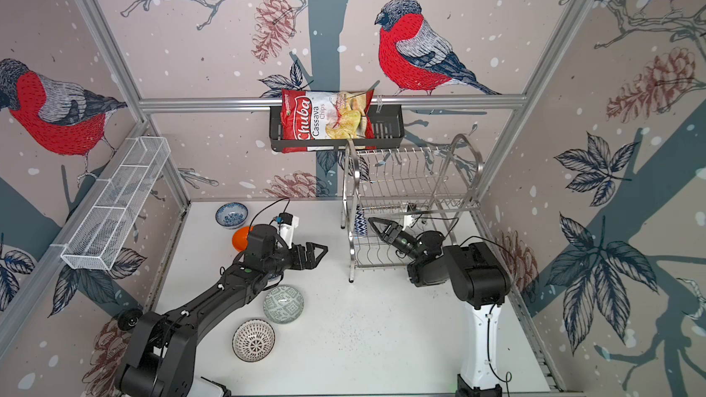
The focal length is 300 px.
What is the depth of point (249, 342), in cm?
85.3
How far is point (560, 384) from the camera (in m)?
0.836
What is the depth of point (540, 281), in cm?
92.5
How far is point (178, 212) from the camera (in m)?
1.272
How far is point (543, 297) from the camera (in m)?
0.912
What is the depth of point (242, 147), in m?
1.114
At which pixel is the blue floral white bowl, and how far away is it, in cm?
(232, 215), 117.7 cm
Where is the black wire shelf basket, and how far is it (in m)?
(384, 140), 0.964 m
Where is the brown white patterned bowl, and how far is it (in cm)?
(253, 340), 86.0 cm
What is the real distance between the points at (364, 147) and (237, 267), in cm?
53.3
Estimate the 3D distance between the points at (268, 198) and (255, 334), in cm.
60.4
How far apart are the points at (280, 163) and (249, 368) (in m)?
0.721
